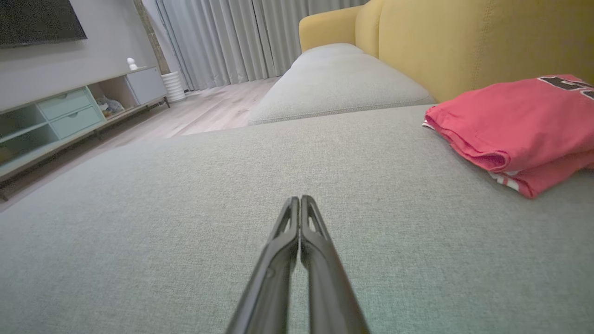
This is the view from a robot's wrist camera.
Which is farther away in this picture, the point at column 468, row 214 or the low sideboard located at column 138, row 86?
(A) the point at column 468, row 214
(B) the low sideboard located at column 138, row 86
B
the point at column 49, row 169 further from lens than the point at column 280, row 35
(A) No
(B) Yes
A
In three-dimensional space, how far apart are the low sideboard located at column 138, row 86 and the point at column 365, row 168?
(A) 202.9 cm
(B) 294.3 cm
B
